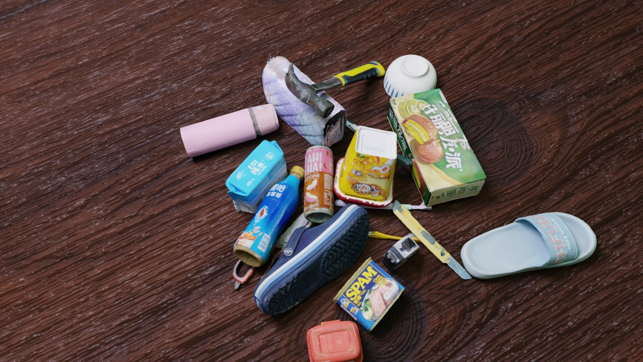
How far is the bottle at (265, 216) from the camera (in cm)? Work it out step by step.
Edge pixels: (302, 167), (243, 262)
Actual size ~ 21.2 cm
Size in pixels = sqrt((302 - 243)**2 + (262 - 167)**2) = 112 px
Focal length ~ 460 px
Depth = focal length * actual size / size in pixels = 460 * 21.2 / 112 = 87.1 cm
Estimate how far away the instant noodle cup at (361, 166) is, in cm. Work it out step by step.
Edge pixels: (365, 126), (365, 205)
Actual size ~ 14.9 cm
Size in pixels = 205 - 126 = 79 px
Depth = focal length * actual size / size in pixels = 460 * 14.9 / 79 = 86.8 cm
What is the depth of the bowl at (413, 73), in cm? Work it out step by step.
Edge pixels: (384, 77), (437, 77)
Actual size ~ 11.7 cm
Size in pixels = 437 - 384 = 53 px
Depth = focal length * actual size / size in pixels = 460 * 11.7 / 53 = 101.5 cm
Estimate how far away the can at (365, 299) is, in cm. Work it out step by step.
Edge pixels: (387, 273), (350, 315)
Actual size ~ 10.0 cm
Size in pixels = sqrt((387 - 350)**2 + (315 - 273)**2) = 56 px
Depth = focal length * actual size / size in pixels = 460 * 10.0 / 56 = 82.1 cm
